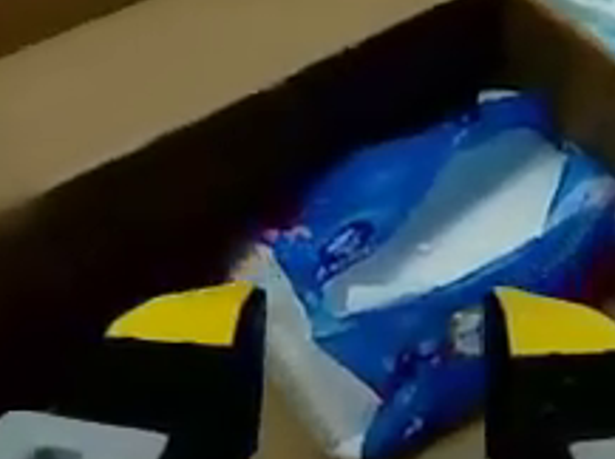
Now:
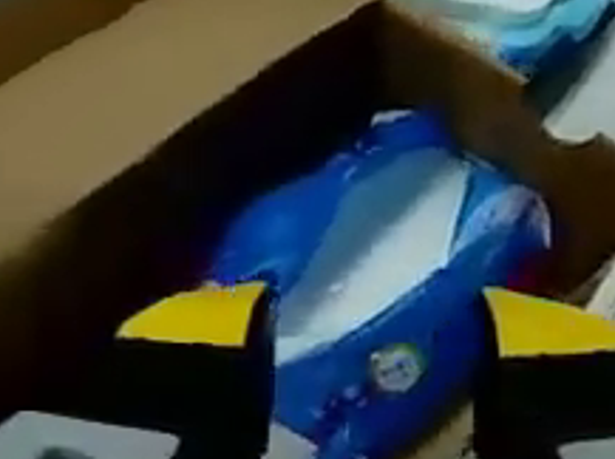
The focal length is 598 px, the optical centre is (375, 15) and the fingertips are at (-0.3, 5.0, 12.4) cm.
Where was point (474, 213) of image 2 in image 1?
[569, 194]
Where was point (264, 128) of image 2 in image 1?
[381, 84]
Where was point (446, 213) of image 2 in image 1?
[542, 191]
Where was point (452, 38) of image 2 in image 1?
[571, 27]
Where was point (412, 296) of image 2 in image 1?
[504, 261]
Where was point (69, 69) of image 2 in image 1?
[177, 10]
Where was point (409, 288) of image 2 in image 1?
[501, 254]
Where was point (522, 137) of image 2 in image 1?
out of view
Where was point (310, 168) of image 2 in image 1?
[416, 130]
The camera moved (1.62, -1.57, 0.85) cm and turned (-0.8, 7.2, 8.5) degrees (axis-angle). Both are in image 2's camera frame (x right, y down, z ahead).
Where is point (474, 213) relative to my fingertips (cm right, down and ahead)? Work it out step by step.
Match in image 1: (569, 194)
Lens distortion: significant, but it mostly cancels in the depth
Without the rotation = (569, 194) rotated by (0.8, -7.2, -8.5) degrees = (511, 155)
Disparity in y = 155 − 213 = -58 px
Pixels from centre = 155 − 15 = 140 px
Depth = (focal length × move down − pixels from centre × move ahead) ÷ disparity = (598 × (-1.57) − 140 × 0.85) ÷ (-58) = (-938.86 − 119) ÷ (-58) = -1057.86 ÷ (-58) = 18.2 cm
Right of the camera ≈ 3.2 cm
Down from the camera ≈ 6.4 cm
From the fingertips = (right, down, depth) − fingertips = (3.2, 6.4, 18.2) − (-0.3, 5.0, 12.4) = (3.5, 1.4, 5.8) cm
Is that point where the fingertips would close? no
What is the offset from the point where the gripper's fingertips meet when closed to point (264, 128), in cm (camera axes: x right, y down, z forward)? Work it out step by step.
Match in image 1: (381, 84)
Lens distortion: small
Without the rotation = (381, 84) rotated by (0.8, -7.2, -8.5) degrees = (315, 80)
Disparity in x = 315 − 264 = 51 px
Pixels from centre = 315 − 375 = -60 px
Depth = (focal length × move right − pixels from centre × move ahead) ÷ disparity = (598 × 1.62 − (-60) × 0.85) ÷ 51 = (968.76 − (-51)) ÷ 51 = 1019.76 ÷ 51 = 20.0 cm
Right of the camera = (x − centre x) × depth ÷ focal length = (264 − 375) × 20.0 ÷ 598 = -3.7 cm
Down from the camera = (y − centre y) × depth ÷ focal length = (128 − 15) × 20.0 ÷ 598 = 3.8 cm
From the fingertips = (right, down, depth) − fingertips = (-3.7, 3.8, 20.0) − (-0.3, 5.0, 12.4) = (-3.4, -1.2, 7.6) cm
Is that point where the fingertips would close? no
